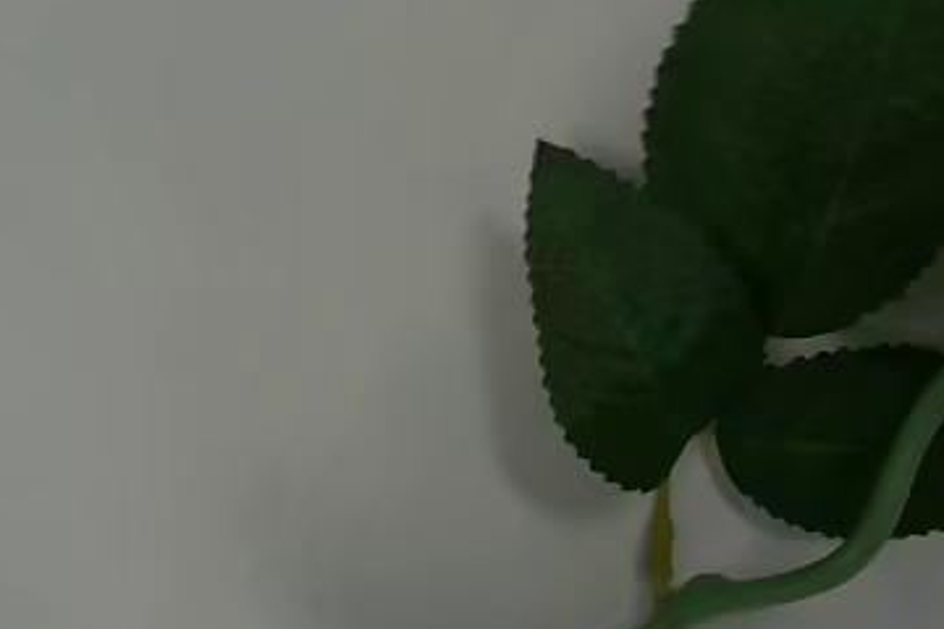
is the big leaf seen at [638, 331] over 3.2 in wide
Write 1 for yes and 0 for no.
0
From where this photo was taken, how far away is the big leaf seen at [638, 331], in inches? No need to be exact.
6 in
